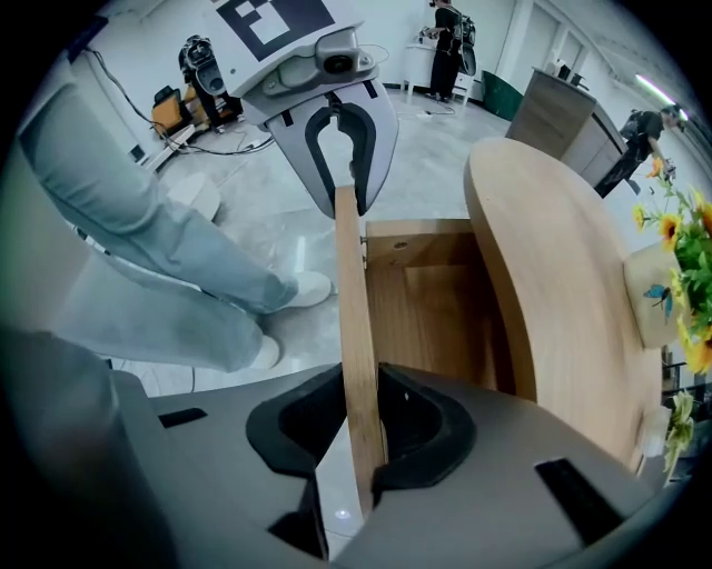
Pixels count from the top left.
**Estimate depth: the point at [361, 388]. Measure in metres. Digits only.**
0.085

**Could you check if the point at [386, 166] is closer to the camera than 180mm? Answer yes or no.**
yes

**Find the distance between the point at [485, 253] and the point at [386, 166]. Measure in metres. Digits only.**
0.101

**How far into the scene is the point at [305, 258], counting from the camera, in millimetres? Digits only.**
592

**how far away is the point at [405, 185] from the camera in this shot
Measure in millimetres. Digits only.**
750

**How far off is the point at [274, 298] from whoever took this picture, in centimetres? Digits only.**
45.7

